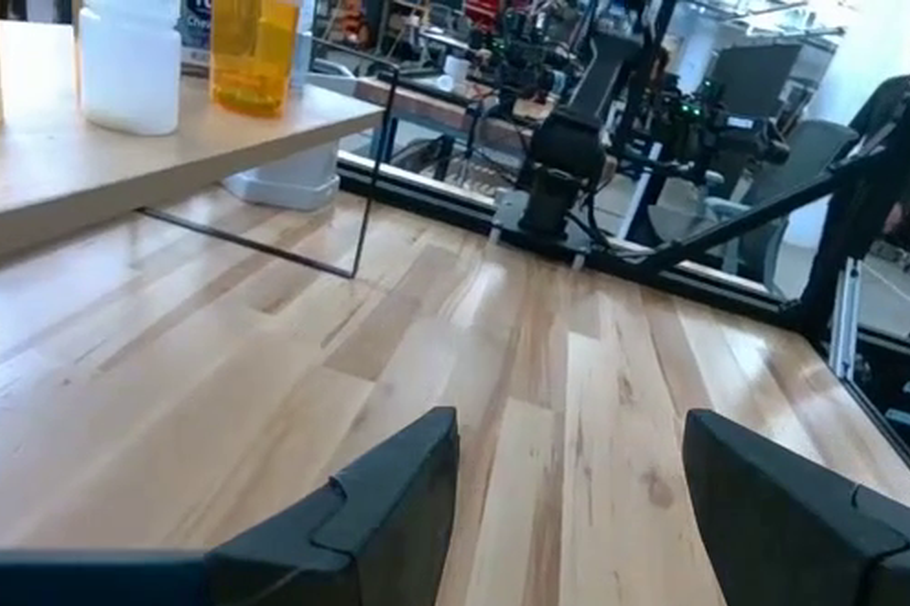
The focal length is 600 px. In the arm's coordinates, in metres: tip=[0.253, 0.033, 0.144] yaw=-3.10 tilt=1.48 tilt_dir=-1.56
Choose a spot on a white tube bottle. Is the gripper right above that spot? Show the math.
White tube bottle: pixel (129, 37)
Spot straight below the gripper: below the image
Gap right in the image ≈ -0.173 m
Gap up in the image ≈ 0.154 m
Image right, in the arm's axes = (cos(yaw), sin(yaw)) = (cos(-3.10), sin(-3.10)) = (-0.999, -0.042)
Image up, in the arm's axes = (-sin(yaw), cos(yaw)) = (0.042, -0.999)
Move = gap right * image right + gap up * image up = -0.173 * (-0.999, -0.042) + 0.154 * (0.042, -0.999) = (0.179, -0.147) m
Target = tip + move = (0.253, 0.033) + (0.179, -0.147) = (0.432, -0.114) m
Distance to move = sqrt(0.179^2 + (-0.147)^2) = 0.232 m
Lined up (within 0.02 m)? 0.232 >= 0.02, so no
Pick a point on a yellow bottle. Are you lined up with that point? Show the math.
Yellow bottle: pixel (251, 99)
Spot straight below the gripper: below the image
Gap right in the image ≈ -0.164 m
Gap up in the image ≈ 0.248 m
Image right, in the arm's axes = (cos(yaw), sin(yaw)) = (cos(-3.10), sin(-3.10)) = (-0.999, -0.042)
Image up, in the arm's axes = (-sin(yaw), cos(yaw)) = (0.042, -0.999)
Move = gap right * image right + gap up * image up = -0.164 * (-0.999, -0.042) + 0.248 * (0.042, -0.999) = (0.174, -0.241) m
Target = tip + move = (0.253, 0.033) + (0.174, -0.241) = (0.427, -0.208) m
Distance to move = sqrt(0.174^2 + (-0.241)^2) = 0.297 m
Lined up (within 0.02 m)? 0.297 >= 0.02, so no
